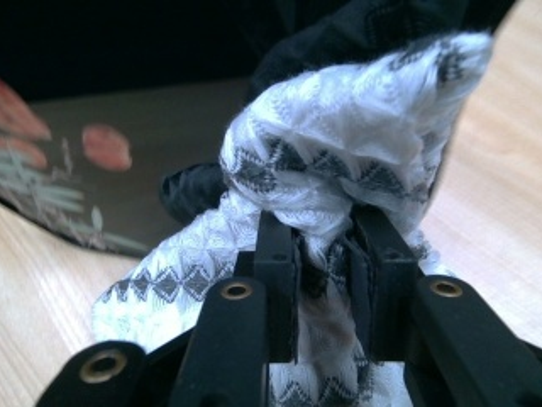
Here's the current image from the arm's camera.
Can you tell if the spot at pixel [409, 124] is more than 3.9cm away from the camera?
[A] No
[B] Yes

[B] Yes

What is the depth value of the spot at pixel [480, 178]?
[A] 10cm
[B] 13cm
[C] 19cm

[C] 19cm

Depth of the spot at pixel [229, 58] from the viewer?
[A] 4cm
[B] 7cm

[B] 7cm

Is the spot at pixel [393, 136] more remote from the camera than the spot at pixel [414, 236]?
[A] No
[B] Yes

[A] No

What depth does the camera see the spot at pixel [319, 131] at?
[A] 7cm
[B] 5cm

[A] 7cm

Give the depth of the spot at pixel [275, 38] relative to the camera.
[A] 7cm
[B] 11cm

[A] 7cm

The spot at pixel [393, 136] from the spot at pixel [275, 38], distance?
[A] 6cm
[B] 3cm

[B] 3cm

